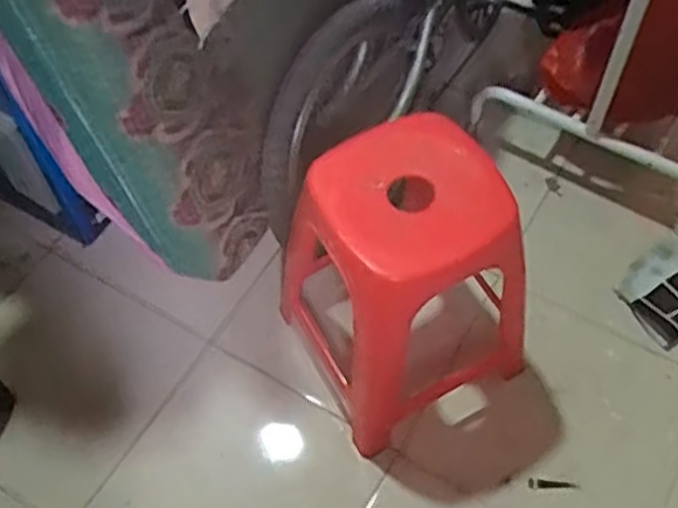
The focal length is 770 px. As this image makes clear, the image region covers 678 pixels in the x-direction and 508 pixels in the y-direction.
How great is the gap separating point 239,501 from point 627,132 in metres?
0.99

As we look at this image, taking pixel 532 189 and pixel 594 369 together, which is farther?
pixel 532 189

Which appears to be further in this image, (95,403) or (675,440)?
(95,403)

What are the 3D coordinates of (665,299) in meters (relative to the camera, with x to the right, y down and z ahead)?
(0.613, 0.085, 1.467)

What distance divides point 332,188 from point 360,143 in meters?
0.08

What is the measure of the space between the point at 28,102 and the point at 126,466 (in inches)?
24.92

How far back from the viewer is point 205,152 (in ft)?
4.17

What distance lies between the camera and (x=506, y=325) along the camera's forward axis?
1.21 m

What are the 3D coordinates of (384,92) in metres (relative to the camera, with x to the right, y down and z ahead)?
(0.087, -0.313, 1.503)

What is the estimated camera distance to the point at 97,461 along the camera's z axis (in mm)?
1347

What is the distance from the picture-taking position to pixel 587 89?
4.896 ft

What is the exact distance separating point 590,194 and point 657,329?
31.6cm

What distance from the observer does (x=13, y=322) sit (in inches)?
61.40

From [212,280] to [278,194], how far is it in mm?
239

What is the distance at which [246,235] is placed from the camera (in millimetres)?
1451

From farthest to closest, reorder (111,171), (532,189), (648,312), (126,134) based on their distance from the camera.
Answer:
(532,189) → (648,312) → (111,171) → (126,134)

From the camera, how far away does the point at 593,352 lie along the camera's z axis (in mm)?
1365

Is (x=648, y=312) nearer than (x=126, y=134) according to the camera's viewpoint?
No

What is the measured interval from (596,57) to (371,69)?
418 mm

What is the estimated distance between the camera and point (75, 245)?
157.5cm

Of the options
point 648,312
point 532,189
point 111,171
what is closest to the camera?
point 111,171

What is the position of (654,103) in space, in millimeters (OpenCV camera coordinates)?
(576, -276, 1428)

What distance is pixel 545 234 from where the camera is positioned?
161.2 centimetres
